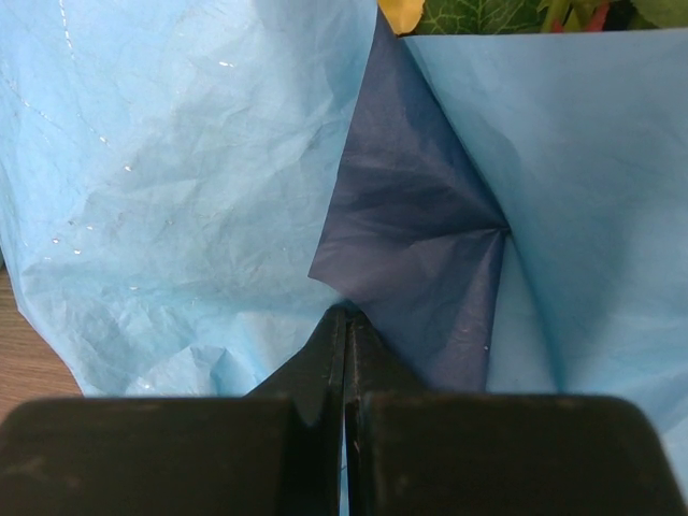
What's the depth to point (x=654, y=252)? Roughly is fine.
4 in
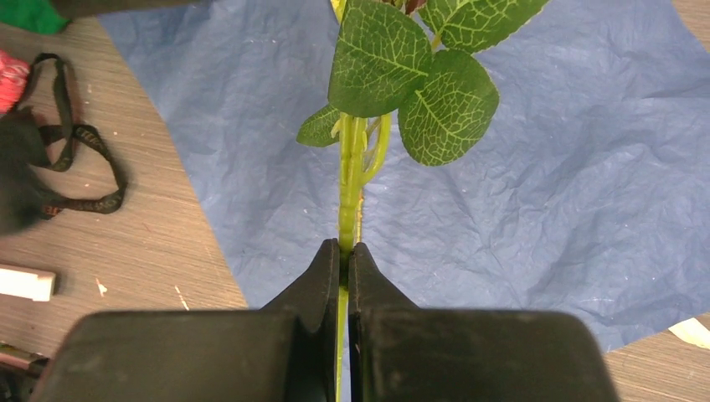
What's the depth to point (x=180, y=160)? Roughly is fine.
17 in
